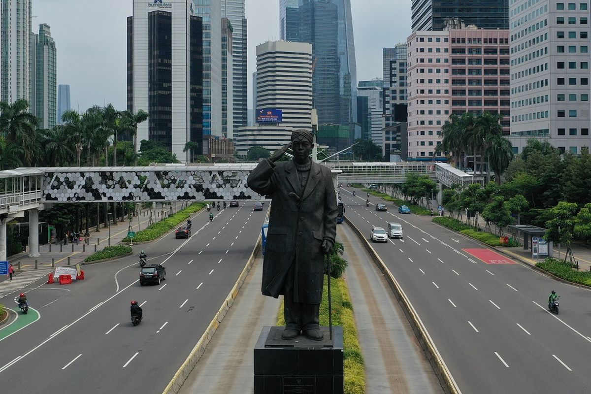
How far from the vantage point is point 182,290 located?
47.2m

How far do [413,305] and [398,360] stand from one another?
41.1 ft

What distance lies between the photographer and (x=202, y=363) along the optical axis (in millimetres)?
28375

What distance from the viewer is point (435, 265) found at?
56.7 metres

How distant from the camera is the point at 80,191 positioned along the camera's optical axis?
2557 inches

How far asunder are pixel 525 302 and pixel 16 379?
94.4ft

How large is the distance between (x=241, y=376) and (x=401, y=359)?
22.6 feet

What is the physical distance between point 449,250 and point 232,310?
31.9m

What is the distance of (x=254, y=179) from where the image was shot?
1647cm

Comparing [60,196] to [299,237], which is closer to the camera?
[299,237]

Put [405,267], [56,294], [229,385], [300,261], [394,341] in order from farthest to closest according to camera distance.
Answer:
[405,267] > [56,294] > [394,341] > [229,385] > [300,261]

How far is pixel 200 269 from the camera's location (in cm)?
5662

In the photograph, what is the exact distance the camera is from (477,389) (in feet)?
83.0

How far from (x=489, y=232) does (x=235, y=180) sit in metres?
29.6

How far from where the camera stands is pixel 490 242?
69.5 metres

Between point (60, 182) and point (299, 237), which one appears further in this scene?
point (60, 182)

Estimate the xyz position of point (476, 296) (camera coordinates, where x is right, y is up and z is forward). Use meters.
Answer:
(11.44, -6.30, 43.72)

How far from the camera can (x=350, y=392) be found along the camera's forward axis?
2314cm

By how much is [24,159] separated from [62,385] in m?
53.9

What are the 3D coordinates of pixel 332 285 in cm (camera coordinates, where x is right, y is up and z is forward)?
(226, -548, 4262)

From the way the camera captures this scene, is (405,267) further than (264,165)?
Yes

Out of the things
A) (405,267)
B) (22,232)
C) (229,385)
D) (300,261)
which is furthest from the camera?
(22,232)

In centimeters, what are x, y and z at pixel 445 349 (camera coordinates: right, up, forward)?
(674, -685, 3109)
